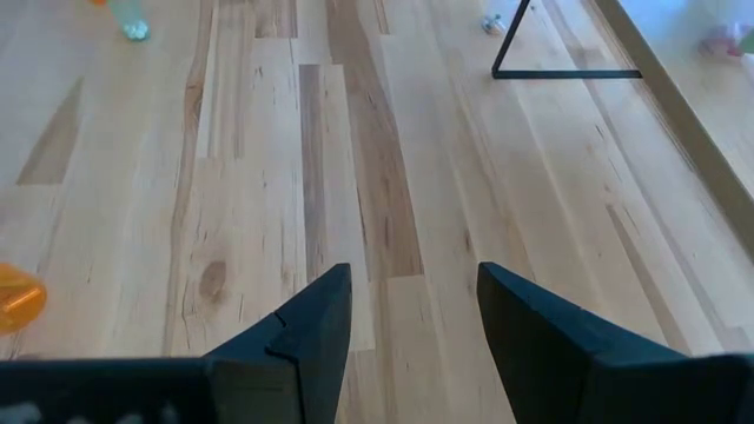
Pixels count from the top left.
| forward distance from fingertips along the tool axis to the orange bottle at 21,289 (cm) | 11.0 |
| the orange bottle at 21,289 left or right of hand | left |
